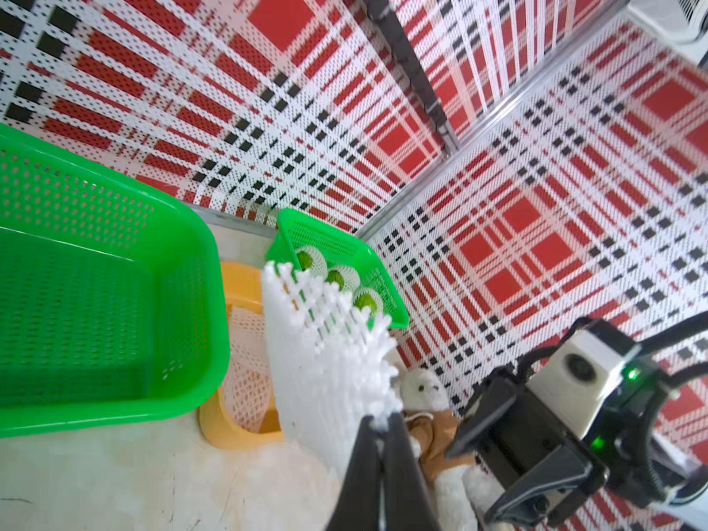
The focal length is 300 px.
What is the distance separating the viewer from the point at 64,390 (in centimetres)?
30.3

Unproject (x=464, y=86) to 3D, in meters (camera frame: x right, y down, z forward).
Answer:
(0.261, -0.392, 0.673)

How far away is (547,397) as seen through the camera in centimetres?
21.9

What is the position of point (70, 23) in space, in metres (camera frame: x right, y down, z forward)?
(-0.312, -0.251, 0.357)

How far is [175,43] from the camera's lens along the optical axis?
0.406 meters

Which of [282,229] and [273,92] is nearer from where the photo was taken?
[273,92]

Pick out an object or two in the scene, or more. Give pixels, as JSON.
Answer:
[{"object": "yellow tub", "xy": [229, 283]}]

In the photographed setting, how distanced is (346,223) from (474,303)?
434mm

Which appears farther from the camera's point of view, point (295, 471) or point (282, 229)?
point (282, 229)

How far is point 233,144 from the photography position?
56.7 cm

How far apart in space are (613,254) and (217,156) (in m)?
0.864

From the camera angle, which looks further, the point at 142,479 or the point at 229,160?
the point at 229,160

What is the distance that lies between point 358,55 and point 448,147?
39.1 centimetres

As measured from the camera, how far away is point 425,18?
500 millimetres

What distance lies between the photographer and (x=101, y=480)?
0.947ft

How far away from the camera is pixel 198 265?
1.313 feet

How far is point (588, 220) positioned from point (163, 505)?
883 mm

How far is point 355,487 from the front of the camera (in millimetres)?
66
